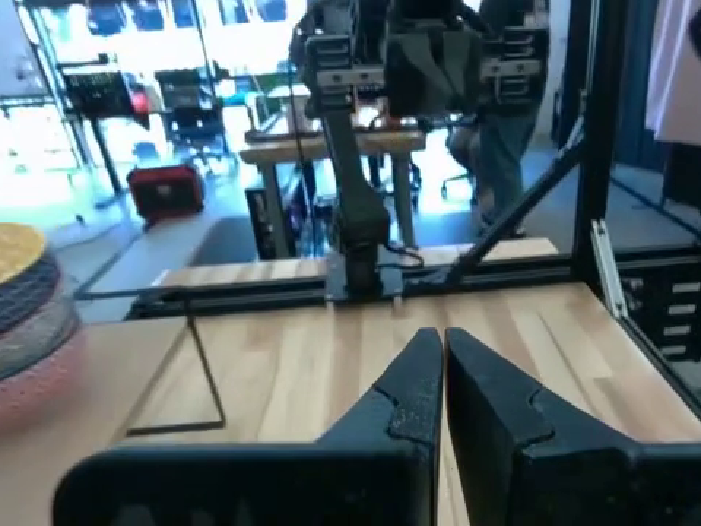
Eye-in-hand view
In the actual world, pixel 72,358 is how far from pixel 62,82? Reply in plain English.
Taking depth into account, pixel 72,358 and pixel 62,82 are 4.614 m apart.
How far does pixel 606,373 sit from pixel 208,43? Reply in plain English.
From pixel 208,43 to pixel 606,373 it is 4.290 m.
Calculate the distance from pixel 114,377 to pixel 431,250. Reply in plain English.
The straight-line distance between pixel 114,377 and pixel 431,250 is 0.654 m.
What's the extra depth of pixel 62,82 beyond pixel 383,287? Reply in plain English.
With pixel 383,287 set to zero depth, pixel 62,82 sits at 3.374 m.
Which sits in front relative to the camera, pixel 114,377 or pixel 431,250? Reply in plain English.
Of pixel 114,377 and pixel 431,250, the camera is closer to pixel 114,377.
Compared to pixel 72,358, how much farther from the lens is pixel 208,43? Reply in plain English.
The offset in depth of pixel 208,43 relative to pixel 72,358 is 3.679 m.
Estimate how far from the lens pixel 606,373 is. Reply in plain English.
Pixel 606,373 is at a depth of 0.554 m.
